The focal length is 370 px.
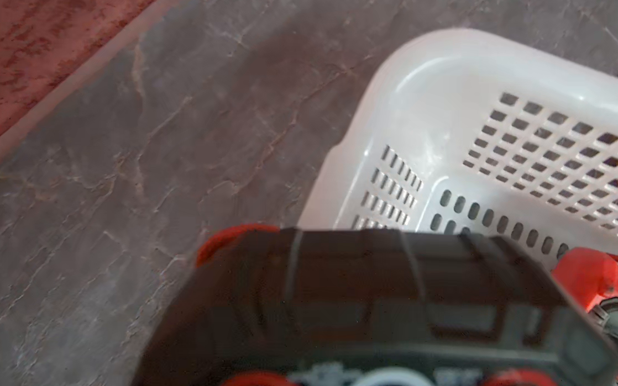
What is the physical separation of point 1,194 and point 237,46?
20.3 cm

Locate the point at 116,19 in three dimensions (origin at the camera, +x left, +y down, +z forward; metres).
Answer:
(0.144, -0.126, 0.309)

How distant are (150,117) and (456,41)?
0.23 metres

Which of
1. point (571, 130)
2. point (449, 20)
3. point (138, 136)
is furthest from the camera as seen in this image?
point (138, 136)

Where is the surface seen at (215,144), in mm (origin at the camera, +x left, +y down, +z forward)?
(63, -33, 277)

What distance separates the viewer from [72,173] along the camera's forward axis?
0.998 feet

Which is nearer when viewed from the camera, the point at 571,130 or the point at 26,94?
the point at 571,130

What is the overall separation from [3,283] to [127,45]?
184 mm

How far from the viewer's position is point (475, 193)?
22.2cm

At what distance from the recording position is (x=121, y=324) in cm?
28.4

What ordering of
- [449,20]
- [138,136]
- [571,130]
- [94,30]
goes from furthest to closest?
[94,30]
[138,136]
[449,20]
[571,130]

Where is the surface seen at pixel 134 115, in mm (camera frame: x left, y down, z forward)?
(124, -55, 295)

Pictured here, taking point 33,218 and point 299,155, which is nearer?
point 299,155

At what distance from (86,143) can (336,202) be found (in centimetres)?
23.6

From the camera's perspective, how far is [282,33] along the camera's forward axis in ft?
0.89

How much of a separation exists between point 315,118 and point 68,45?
204 mm

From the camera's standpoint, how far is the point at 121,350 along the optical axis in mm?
283

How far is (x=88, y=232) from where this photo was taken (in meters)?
0.30

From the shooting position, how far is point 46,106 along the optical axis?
315mm

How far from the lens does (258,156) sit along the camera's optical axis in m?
0.27

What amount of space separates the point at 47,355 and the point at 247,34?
0.25 m

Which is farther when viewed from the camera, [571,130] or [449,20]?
[449,20]

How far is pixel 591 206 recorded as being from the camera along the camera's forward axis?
6.97 inches
